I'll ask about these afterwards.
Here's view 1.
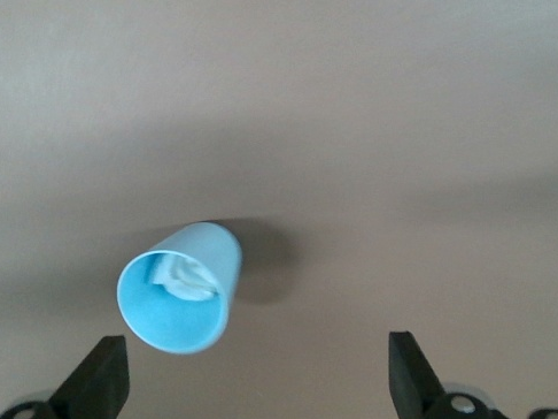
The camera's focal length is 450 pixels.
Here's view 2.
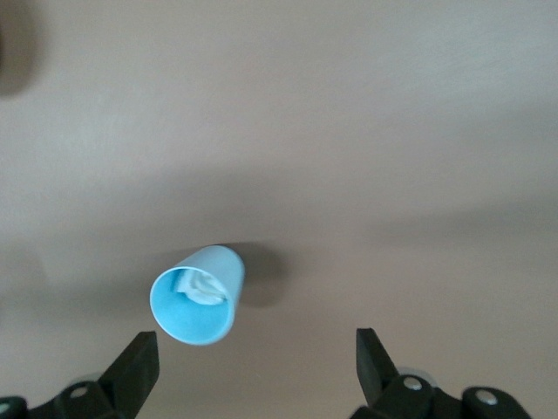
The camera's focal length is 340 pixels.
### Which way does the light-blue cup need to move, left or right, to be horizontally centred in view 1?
right

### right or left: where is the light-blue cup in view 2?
left

